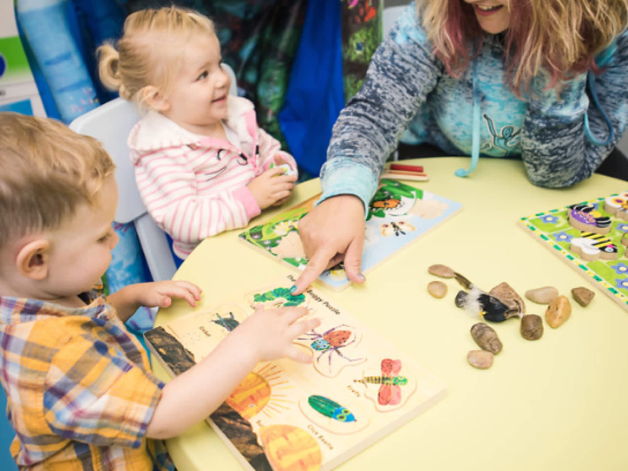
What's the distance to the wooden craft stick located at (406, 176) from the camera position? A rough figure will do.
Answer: Roughly 120 cm
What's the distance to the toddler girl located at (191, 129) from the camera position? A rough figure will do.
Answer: Roughly 127 cm
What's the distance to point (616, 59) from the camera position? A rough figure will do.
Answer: Roughly 111 cm
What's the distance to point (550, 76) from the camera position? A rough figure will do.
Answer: Roughly 108 cm
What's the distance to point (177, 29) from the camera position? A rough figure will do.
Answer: Roughly 121 cm
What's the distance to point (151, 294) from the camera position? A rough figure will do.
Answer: Roughly 96 cm
